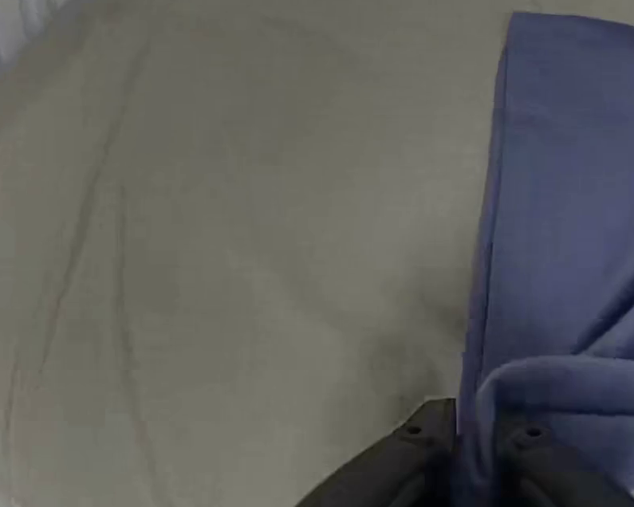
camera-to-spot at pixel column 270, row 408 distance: 20.5 cm.
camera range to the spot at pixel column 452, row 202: 24.6 cm.
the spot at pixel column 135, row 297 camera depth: 26.5 cm.
